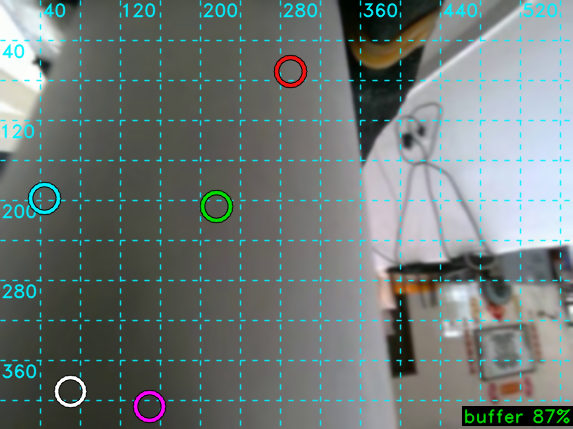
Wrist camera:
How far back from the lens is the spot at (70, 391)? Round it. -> I'd estimate 4cm.
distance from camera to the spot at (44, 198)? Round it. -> Close to 5cm.
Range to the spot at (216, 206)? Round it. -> 4cm, roughly.
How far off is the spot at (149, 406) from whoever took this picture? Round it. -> 4cm from the camera.
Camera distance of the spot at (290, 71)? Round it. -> Roughly 5cm from the viewpoint.
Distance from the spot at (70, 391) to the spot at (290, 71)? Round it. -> They're about 5cm apart.
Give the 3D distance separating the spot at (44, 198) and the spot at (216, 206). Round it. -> Around 2cm.
